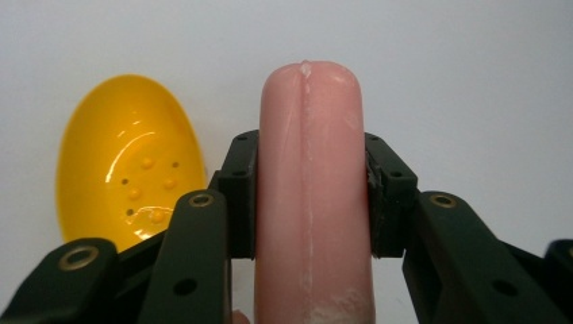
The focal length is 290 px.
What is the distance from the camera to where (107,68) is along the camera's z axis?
242 millimetres

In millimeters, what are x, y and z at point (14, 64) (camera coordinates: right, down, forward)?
(-219, -79, 235)

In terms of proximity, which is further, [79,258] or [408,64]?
[408,64]

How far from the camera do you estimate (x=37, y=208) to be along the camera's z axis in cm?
19.4

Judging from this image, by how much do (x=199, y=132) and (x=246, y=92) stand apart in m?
0.05

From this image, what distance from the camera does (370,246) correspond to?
8.5 cm

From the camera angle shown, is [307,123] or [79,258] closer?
[79,258]

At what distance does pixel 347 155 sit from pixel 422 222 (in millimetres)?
26

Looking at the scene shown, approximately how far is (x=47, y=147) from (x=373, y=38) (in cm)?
28.9

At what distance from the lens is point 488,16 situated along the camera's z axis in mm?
309

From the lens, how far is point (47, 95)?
0.23 m

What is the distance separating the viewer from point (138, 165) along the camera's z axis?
185 mm

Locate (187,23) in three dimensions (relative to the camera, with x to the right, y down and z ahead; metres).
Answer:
(-0.092, -0.128, 0.269)

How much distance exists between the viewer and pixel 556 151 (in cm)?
24.6

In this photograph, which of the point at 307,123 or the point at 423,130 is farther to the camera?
the point at 423,130

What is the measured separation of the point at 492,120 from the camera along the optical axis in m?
0.25

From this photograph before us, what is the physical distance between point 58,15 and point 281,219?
30.5 centimetres

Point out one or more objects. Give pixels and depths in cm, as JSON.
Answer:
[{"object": "yellow egg-shaped plastic shell", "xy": [127, 158], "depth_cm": 18.5}]
